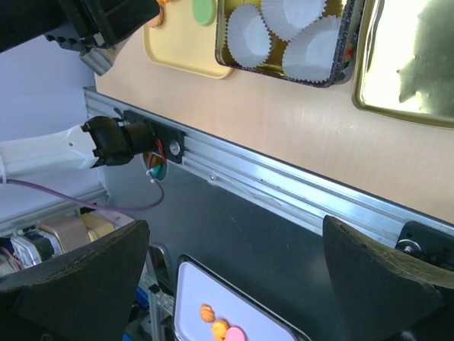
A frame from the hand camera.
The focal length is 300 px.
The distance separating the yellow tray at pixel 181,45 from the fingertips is 447 mm.
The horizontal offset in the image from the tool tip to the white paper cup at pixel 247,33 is 11 mm right.
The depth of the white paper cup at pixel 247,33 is 401 mm.
